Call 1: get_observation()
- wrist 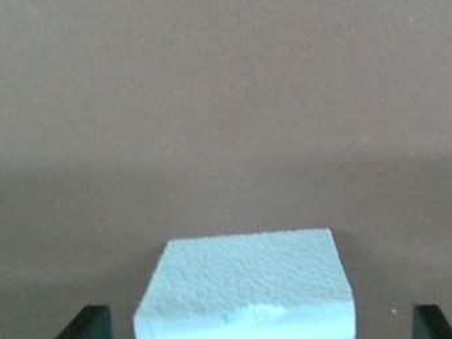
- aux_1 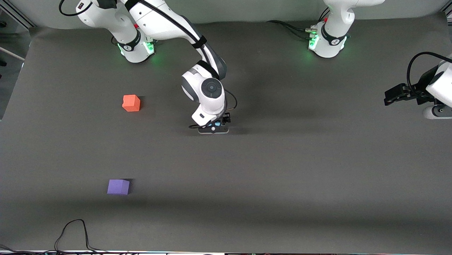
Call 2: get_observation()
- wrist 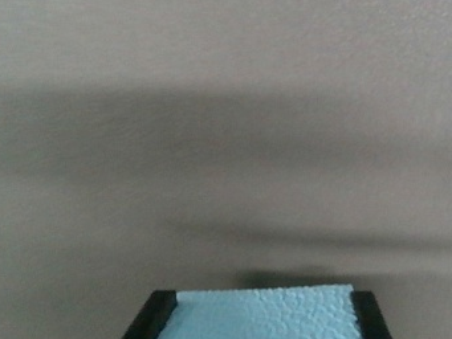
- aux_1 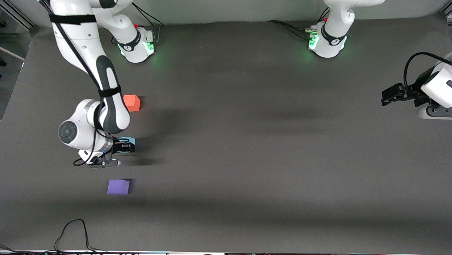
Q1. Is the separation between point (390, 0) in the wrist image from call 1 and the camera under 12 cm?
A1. No

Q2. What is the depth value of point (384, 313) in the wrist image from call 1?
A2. I'd estimate 19.2 cm.

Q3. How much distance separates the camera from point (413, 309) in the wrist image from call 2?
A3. Approximately 18.0 cm.

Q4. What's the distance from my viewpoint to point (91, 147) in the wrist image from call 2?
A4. Its depth is about 18.4 cm.

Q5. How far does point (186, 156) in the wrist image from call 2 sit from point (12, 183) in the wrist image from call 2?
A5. roughly 6.4 cm

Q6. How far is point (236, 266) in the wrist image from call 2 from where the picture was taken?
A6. I'd say 18.7 cm.

